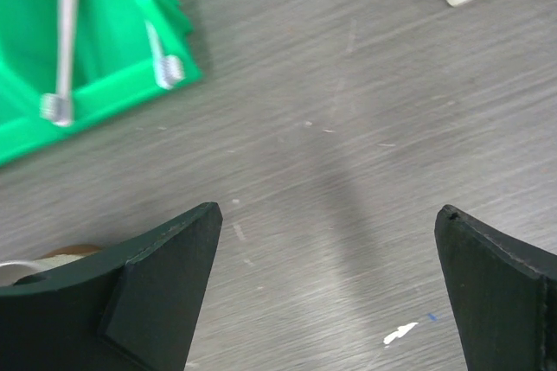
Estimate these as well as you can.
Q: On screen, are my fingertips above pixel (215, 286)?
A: Yes.
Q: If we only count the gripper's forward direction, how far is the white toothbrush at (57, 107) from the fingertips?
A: 0.123 m more.
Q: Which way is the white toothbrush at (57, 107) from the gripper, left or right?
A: The answer is left.
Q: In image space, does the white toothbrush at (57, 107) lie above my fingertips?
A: Yes.
